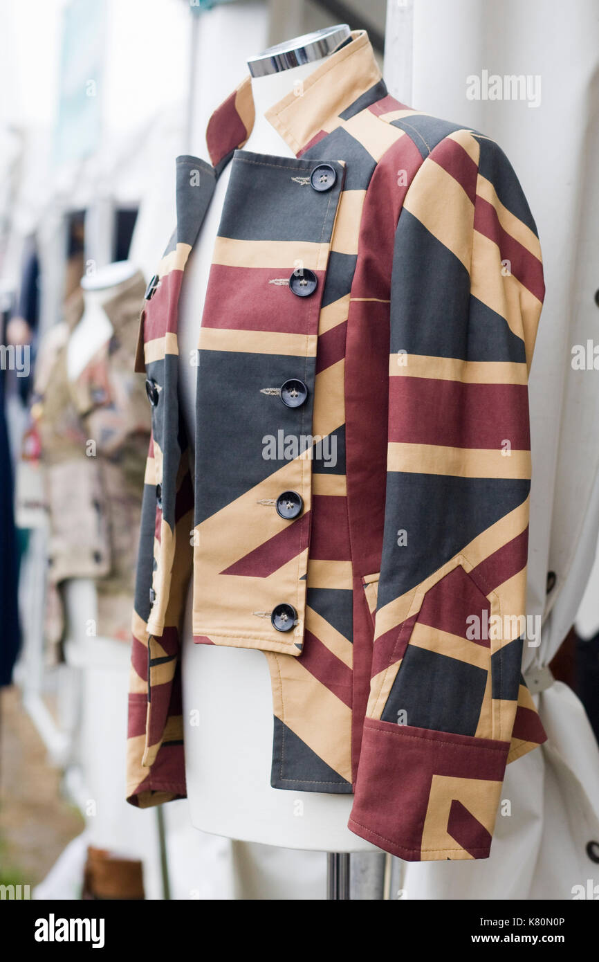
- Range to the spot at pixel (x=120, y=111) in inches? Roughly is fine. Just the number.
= 93
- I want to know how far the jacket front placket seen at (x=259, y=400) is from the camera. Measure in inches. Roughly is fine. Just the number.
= 46
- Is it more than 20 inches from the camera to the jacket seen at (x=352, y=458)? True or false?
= True.
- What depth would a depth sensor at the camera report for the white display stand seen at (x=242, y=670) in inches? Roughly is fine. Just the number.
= 47
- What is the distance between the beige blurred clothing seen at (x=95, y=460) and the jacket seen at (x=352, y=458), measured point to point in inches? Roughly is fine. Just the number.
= 36
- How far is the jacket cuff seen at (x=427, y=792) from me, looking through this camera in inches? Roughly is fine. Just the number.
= 42
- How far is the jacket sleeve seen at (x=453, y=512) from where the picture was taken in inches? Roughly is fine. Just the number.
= 44
